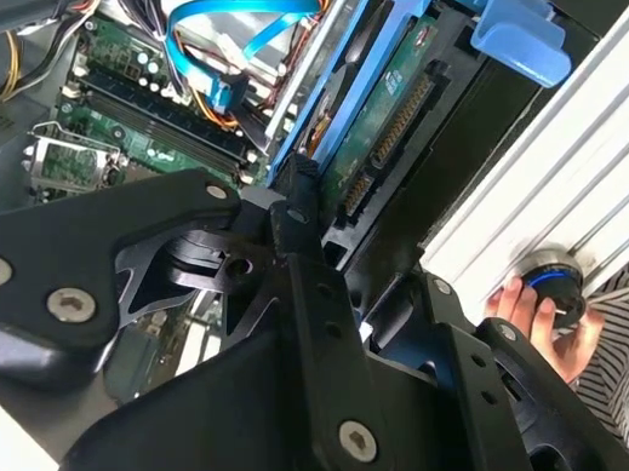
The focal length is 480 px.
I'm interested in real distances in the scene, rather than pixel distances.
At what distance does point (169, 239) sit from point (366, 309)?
62 mm

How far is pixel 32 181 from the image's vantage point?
428 millimetres

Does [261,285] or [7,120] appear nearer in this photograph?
[261,285]

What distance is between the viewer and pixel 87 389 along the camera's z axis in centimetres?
6.7

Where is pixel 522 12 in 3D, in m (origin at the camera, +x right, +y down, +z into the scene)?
(0.044, -0.047, 0.101)

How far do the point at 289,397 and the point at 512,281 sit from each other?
45.1cm

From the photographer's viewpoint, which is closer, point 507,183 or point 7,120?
point 7,120

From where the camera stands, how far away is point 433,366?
0.101 m

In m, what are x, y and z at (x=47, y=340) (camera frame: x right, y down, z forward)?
(-0.034, 0.014, 0.061)

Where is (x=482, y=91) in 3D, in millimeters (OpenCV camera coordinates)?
(38, -33, 109)

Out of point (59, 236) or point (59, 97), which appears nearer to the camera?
point (59, 236)

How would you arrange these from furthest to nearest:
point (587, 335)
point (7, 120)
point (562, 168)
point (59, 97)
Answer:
point (587, 335) > point (562, 168) > point (59, 97) > point (7, 120)

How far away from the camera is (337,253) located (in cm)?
13.3

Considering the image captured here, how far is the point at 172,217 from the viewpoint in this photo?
0.306 ft

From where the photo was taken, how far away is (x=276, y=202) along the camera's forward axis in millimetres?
125

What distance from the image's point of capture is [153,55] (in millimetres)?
358

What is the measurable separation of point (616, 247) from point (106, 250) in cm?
51.6

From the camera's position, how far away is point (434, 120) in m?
0.114

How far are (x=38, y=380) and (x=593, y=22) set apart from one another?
0.232 m

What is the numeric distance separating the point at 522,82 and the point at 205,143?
12.19 inches

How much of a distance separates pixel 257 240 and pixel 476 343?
0.055 m

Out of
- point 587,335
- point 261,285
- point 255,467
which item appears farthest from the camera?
point 587,335

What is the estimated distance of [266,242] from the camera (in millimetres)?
116
